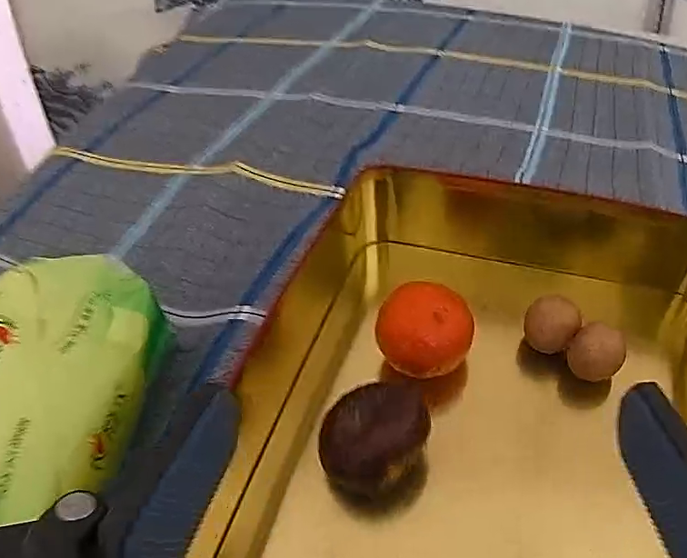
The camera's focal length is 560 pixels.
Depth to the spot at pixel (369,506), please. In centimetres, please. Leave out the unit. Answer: 19.2
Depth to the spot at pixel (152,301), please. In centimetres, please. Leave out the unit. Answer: 22.3
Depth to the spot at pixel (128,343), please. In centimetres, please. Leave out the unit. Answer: 20.6
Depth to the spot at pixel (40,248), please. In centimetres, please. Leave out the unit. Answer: 31.3
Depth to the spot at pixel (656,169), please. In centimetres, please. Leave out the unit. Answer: 31.7
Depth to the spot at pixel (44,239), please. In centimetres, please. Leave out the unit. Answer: 31.9
